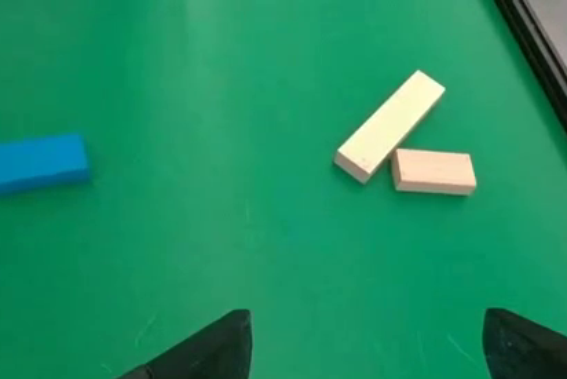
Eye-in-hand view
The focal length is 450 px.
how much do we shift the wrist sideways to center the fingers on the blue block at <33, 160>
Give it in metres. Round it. Estimate: 0.19 metres to the left.
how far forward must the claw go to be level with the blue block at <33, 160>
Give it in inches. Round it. Approx. 7 inches.
